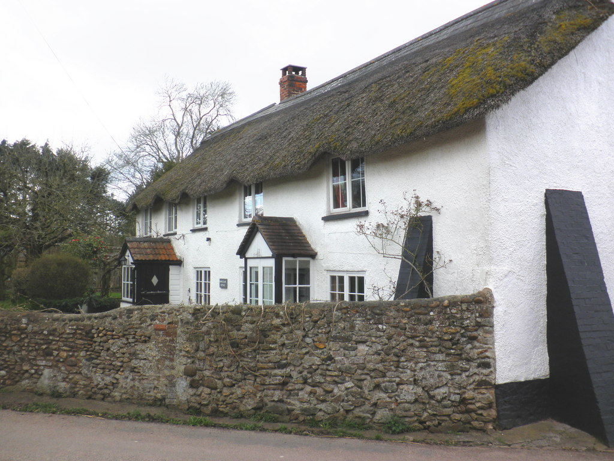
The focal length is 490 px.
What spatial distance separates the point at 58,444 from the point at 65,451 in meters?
0.34

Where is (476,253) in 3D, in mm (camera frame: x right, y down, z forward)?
(2363, 321, 6871)

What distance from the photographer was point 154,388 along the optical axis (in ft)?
24.5

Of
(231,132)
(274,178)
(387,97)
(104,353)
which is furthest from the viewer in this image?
(231,132)

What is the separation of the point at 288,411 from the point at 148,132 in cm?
3345

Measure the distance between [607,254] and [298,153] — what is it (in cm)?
584

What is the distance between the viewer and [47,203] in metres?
18.7

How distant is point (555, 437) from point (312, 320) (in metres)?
3.40

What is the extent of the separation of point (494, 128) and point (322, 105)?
5.94m

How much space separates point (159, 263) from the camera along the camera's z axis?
15.6m

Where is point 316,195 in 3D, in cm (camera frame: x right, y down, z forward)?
(20, -71, 1017)

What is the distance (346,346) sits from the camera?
258 inches

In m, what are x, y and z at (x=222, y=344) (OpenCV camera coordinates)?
(-1.20, 1.62, 7.03)

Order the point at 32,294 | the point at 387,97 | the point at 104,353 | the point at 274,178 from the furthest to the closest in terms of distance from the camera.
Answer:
the point at 32,294
the point at 274,178
the point at 387,97
the point at 104,353

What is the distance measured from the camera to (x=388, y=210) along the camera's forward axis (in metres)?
8.44

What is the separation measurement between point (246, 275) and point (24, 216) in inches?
461

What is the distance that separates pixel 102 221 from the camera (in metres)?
21.0

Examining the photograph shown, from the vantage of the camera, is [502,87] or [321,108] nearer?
[502,87]

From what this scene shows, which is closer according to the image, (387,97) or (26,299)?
(387,97)

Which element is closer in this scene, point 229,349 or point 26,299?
point 229,349

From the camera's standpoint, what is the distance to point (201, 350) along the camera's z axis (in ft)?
23.5

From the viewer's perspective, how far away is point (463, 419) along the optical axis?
6207 millimetres

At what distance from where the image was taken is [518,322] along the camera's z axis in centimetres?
673
